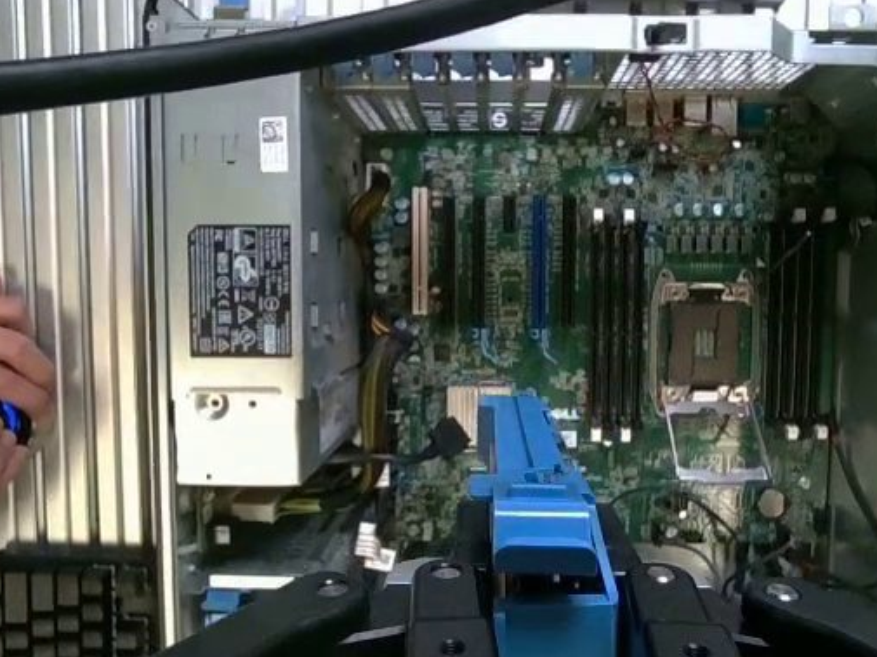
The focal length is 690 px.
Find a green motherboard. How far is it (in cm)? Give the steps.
Pixel: (528, 256)
Edge pixels: (598, 121), (614, 498)
Size in pixels = sqrt((614 - 598)^2 + (498 - 121)^2) = 377 px
Physical size: about 26.5 cm
Depth = focal length * physical size / size in pixels = 690 * 26.5 / 377 = 48.5 cm
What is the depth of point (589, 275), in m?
0.48
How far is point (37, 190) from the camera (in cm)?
49.5
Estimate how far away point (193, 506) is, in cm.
36.5
